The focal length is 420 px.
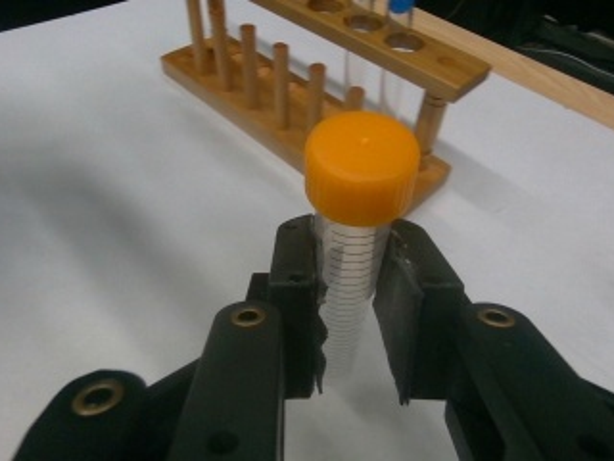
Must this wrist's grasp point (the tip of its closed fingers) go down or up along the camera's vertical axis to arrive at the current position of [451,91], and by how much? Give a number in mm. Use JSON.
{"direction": "up", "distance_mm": 75}

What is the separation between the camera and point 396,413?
0.611 ft

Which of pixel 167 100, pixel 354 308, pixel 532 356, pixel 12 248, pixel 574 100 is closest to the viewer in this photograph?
pixel 532 356

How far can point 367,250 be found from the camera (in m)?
0.08

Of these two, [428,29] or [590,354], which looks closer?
[590,354]

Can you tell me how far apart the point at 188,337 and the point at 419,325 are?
0.15m

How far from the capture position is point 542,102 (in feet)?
1.15

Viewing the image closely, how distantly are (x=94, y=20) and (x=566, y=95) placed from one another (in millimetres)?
470

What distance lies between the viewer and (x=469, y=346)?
66 millimetres

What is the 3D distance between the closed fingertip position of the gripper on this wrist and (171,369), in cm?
12.3

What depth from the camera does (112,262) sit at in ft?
0.76

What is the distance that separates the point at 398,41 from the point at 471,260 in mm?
133

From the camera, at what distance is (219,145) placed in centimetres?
29.9

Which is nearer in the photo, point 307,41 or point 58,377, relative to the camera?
point 58,377

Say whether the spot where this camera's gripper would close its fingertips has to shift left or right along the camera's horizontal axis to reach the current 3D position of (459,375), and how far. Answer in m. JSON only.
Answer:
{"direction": "right", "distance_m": 0.018}

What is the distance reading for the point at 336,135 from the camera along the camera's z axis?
62mm

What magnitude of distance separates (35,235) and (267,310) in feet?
0.74

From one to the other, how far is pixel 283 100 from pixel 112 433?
0.808 feet

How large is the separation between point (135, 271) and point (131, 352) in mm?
47

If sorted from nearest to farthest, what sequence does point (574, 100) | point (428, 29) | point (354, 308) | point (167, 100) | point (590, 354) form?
point (354, 308), point (590, 354), point (167, 100), point (574, 100), point (428, 29)

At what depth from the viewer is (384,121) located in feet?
0.21

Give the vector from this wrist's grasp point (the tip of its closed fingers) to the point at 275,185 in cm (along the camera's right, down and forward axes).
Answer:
(-2.9, -3.6, 16.3)

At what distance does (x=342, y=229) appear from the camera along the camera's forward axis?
0.07 meters

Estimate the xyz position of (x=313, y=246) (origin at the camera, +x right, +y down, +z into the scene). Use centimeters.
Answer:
(0.1, 0.3, 8.9)

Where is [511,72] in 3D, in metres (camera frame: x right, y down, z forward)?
(0.209, -0.162, 0.423)

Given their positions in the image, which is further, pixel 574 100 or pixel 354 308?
pixel 574 100

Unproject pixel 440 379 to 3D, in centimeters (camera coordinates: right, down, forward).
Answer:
(2.5, 2.8, 7.9)
